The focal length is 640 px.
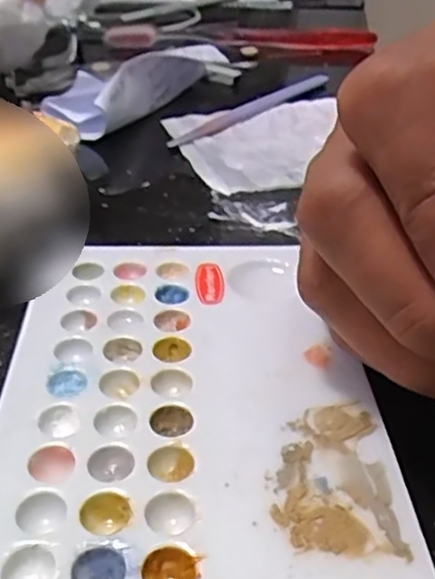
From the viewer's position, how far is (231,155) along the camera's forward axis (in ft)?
1.045

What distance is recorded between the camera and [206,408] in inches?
6.12

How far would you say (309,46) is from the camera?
47.9cm

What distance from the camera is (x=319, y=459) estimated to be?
0.142 metres

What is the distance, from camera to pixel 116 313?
188 millimetres

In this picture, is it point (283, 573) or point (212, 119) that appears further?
point (212, 119)

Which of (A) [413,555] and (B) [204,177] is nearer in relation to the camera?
(A) [413,555]

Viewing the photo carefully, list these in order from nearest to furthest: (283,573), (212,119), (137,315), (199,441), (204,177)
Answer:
(283,573), (199,441), (137,315), (204,177), (212,119)

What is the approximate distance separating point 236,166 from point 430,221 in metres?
0.196

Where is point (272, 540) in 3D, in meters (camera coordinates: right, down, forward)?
(0.011, 0.050, 0.123)

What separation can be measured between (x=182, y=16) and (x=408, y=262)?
48.4 cm

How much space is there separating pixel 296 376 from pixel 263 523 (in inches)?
1.94

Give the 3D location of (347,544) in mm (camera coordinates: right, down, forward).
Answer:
(26, 50, 122)

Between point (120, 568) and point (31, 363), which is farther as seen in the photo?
point (31, 363)

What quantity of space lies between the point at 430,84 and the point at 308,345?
79mm

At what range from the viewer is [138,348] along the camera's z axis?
0.176m

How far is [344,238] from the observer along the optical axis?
0.129 metres

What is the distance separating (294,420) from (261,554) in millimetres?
39

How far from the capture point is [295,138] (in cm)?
33.5

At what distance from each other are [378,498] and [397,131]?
7.3cm

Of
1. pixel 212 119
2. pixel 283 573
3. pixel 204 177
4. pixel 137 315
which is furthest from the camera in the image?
pixel 212 119

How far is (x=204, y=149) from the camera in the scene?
32.1 cm

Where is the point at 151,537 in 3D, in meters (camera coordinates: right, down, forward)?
(-0.013, 0.049, 0.121)
